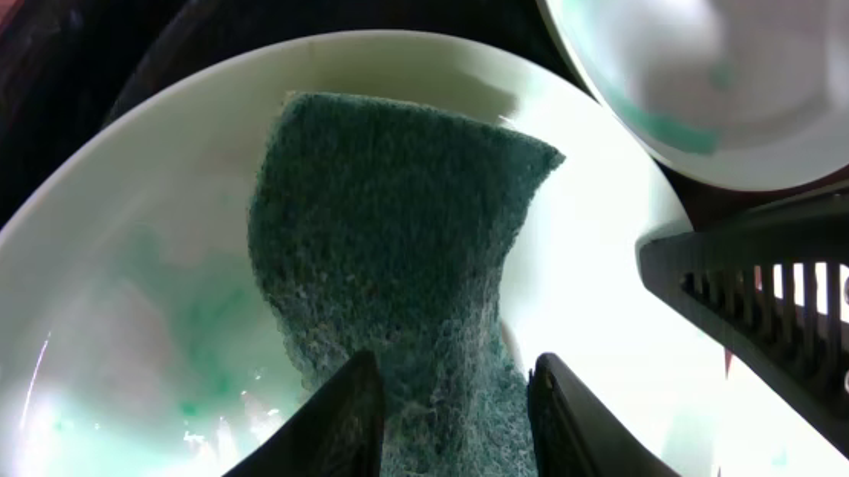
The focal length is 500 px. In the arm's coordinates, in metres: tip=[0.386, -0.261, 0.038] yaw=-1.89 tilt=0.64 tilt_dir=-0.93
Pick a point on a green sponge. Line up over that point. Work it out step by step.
Green sponge: pixel (393, 263)
Where the gripper would land: (409, 347)
Offset right in the image: about -0.005 m
Offset up in the image: about 0.021 m
Image right, in the arm's axes = (cos(yaw), sin(yaw)) = (cos(-1.89), sin(-1.89)) = (-0.314, -0.949)
Image up, in the arm's axes = (-sin(yaw), cos(yaw)) = (0.949, -0.314)
Move = offset right * image right + offset up * image up = -0.005 * (-0.314, -0.949) + 0.021 * (0.949, -0.314) = (0.021, -0.002) m
Target = tip + move = (0.386, -0.261) + (0.021, -0.002) = (0.407, -0.263) m
Length of the move = sqrt(0.021^2 + (-0.002)^2) = 0.021 m
Lined up before the move (within 0.02 m)? 0.021 >= 0.02, so no
